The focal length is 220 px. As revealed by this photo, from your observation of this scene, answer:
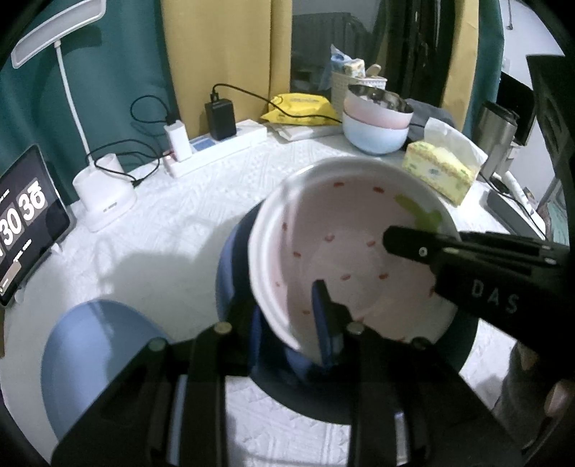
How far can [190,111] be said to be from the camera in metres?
0.323

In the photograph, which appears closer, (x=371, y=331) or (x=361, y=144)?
(x=371, y=331)

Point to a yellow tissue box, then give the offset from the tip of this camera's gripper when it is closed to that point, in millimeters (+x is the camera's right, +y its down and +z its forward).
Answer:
(438, 172), offset (225, -122, 129)

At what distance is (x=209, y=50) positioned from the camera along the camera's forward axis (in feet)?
0.819

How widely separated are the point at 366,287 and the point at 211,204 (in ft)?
0.700

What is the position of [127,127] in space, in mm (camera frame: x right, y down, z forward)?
(-276, -182, 278)

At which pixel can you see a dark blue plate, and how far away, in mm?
(230,266), 118 mm

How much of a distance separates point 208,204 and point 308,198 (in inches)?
7.16

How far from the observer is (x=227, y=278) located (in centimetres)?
11.3

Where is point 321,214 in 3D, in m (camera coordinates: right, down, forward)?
(0.023, -0.011, 0.143)

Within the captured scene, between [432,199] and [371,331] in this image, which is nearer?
[371,331]

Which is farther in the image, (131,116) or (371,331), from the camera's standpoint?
(131,116)

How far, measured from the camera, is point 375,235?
14.4 cm

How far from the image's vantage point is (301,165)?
0.326 metres

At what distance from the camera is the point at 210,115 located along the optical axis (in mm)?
309

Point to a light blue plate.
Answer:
[97,345]

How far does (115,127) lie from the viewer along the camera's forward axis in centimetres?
25.9

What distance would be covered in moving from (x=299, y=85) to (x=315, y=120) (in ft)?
0.669

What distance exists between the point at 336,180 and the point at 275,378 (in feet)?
0.379

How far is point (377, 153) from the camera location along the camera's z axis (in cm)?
33.5
